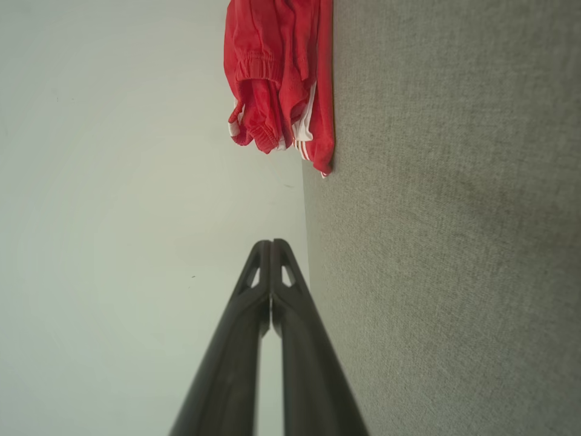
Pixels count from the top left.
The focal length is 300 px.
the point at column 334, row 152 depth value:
9.4 in
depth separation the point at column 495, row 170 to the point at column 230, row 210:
19.2 in
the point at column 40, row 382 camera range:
27.5 in
